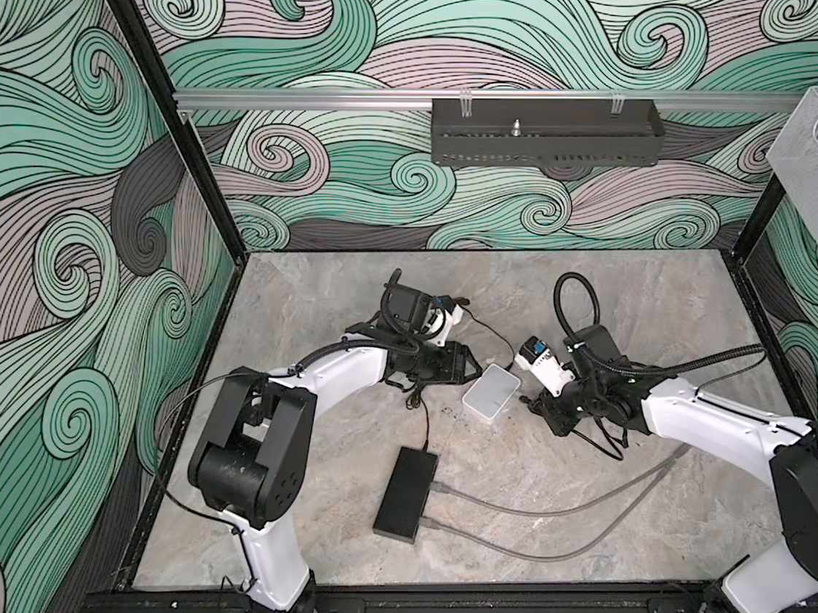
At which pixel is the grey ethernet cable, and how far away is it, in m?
(441, 487), 0.871 m
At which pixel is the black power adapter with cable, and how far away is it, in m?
(413, 401), 0.984 m
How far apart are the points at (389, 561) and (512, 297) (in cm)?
58.3
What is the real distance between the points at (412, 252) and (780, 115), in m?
0.818
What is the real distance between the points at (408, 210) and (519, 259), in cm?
28.4
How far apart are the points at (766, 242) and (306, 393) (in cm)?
110.6
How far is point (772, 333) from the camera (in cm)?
116.8
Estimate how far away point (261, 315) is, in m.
1.129
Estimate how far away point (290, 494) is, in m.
0.519
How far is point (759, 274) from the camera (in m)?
1.225
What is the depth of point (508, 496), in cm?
88.1
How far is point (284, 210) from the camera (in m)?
1.198
